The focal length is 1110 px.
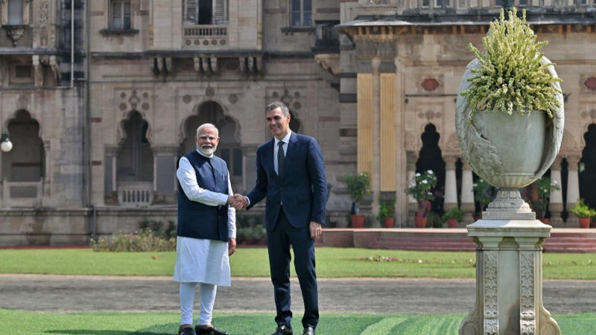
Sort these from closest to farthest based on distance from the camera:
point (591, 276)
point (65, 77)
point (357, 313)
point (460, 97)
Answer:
point (460, 97), point (357, 313), point (591, 276), point (65, 77)

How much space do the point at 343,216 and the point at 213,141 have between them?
27.0 m

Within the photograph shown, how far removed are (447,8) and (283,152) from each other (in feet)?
83.5

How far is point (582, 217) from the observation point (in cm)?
3491

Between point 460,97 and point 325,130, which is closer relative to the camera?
point 460,97

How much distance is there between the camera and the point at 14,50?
133 ft

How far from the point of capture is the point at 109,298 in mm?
17719

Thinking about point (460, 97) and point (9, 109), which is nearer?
point (460, 97)

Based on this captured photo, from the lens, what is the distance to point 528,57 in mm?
10453

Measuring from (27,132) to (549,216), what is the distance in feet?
66.8

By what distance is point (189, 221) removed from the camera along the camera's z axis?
1198 cm

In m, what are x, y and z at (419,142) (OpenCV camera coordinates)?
(3.97, -0.82, 36.34)

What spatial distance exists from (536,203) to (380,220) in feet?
16.3

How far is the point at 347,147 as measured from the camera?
1538 inches

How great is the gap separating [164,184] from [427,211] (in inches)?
420

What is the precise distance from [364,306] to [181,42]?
2618cm

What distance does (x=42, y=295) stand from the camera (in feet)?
60.5

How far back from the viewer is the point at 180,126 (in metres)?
41.6

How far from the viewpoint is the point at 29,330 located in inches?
489

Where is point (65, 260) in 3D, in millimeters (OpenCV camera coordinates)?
(-5939, 2393, 28359)

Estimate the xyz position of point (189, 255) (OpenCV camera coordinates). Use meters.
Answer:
(-1.16, 0.94, 11.86)

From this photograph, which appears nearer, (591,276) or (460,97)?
(460,97)

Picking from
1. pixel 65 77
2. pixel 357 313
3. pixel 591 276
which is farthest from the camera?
pixel 65 77
